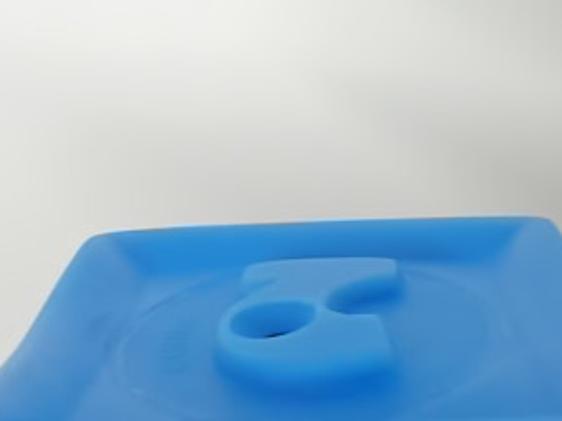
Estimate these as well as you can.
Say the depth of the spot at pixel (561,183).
It's roughly 239 mm from the lens.

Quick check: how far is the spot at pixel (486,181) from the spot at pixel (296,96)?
That's roughly 52 mm.

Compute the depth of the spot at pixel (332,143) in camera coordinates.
240 mm from the camera.

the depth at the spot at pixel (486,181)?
Somewhere near 240 mm.

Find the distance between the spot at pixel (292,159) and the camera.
That's 242 mm.

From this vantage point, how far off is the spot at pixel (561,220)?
241 mm from the camera.

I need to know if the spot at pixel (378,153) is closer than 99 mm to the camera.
No.

